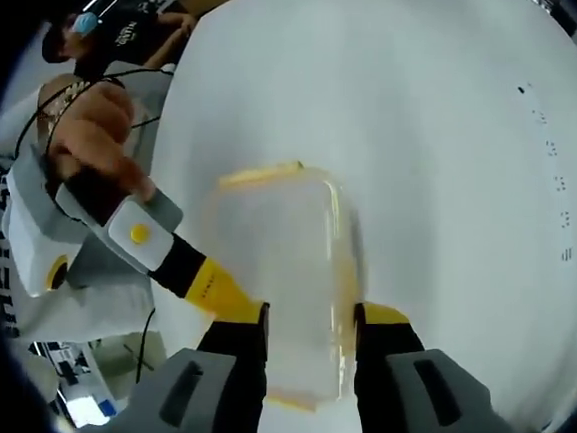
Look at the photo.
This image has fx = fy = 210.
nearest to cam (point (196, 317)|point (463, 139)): point (463, 139)
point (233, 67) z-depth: 0.261 meters
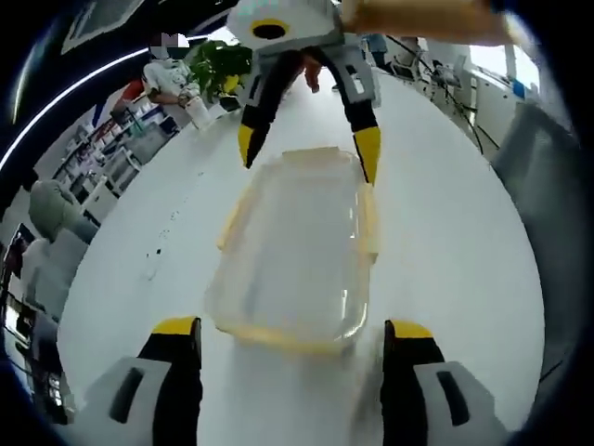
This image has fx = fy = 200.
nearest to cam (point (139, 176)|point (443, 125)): point (443, 125)
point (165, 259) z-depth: 0.265 meters
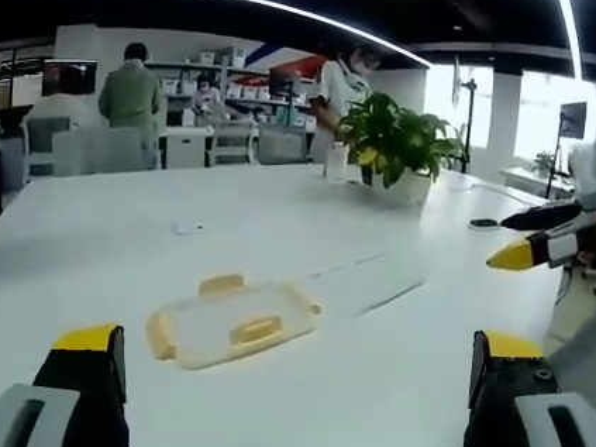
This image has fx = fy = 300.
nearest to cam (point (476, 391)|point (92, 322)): point (476, 391)
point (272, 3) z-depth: 3.556 meters
